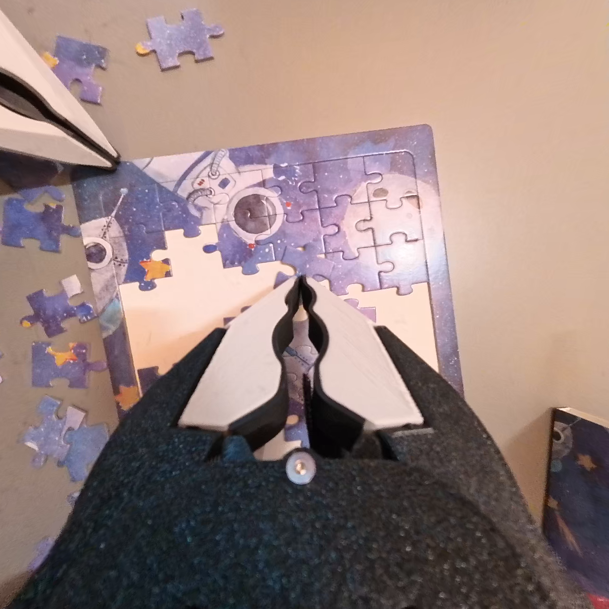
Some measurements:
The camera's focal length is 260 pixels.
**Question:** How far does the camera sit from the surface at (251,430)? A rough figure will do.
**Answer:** roughly 3 in

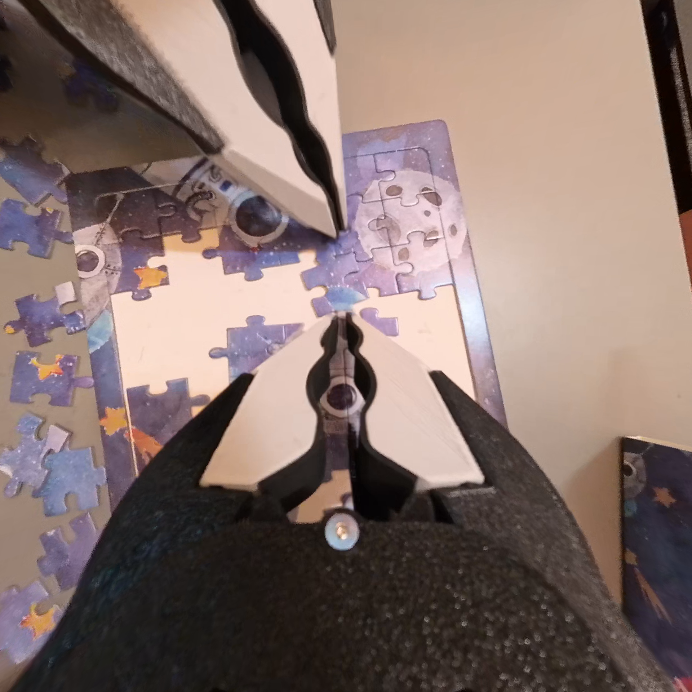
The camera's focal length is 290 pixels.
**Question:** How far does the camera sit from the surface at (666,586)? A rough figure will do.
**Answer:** roughly 5 in

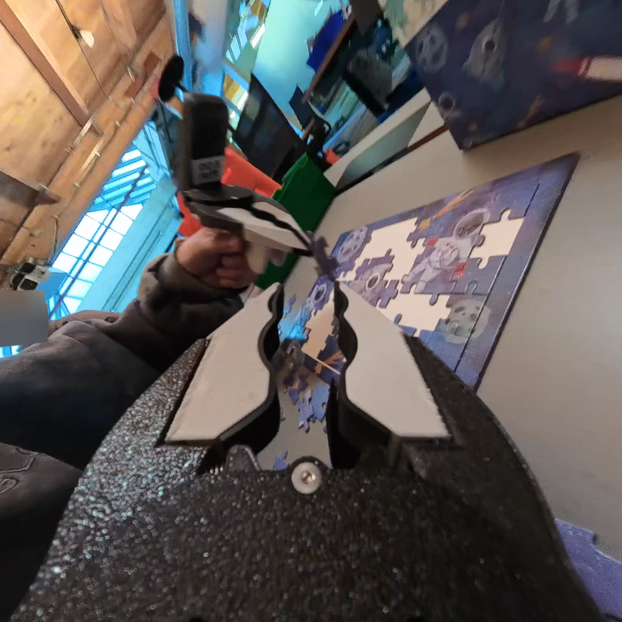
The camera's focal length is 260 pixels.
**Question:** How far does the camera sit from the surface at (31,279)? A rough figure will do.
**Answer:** roughly 143 in

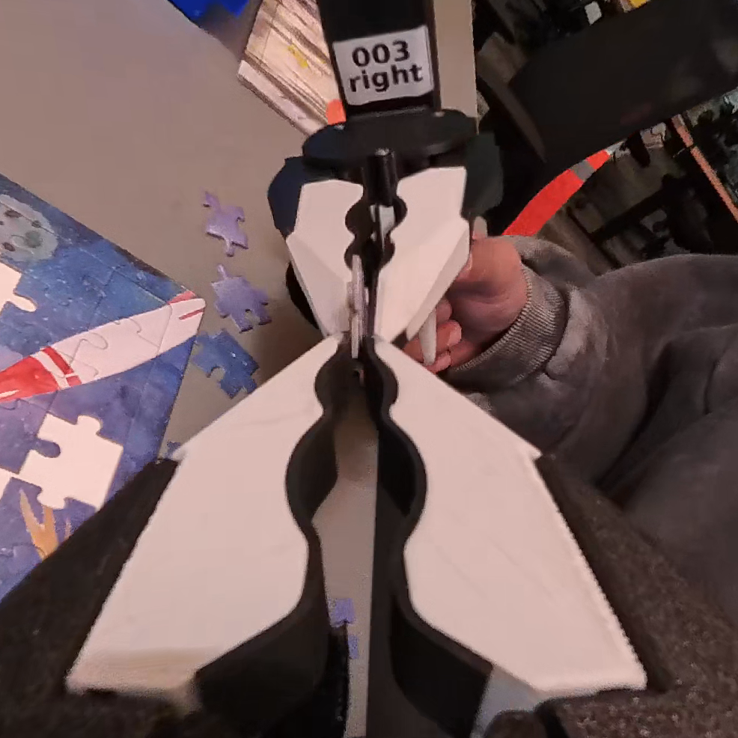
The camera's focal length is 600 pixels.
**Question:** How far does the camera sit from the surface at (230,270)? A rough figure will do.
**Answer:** roughly 13 in

